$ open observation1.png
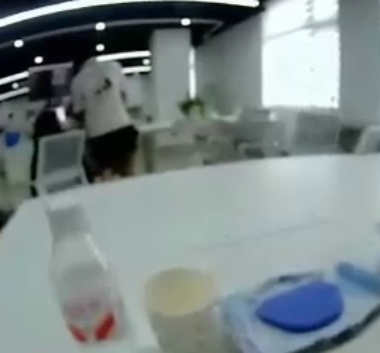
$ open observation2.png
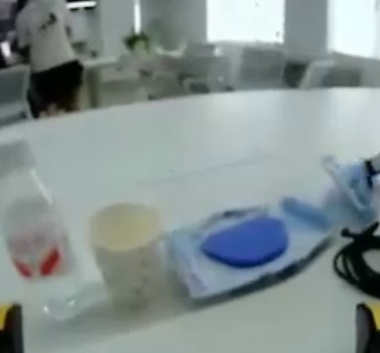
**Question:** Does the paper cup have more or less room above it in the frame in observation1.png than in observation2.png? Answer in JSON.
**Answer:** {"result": "more"}

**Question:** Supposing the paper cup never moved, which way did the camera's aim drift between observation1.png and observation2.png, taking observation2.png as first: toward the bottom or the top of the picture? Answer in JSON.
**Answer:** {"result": "the top"}

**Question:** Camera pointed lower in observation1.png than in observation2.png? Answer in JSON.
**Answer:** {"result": "no"}

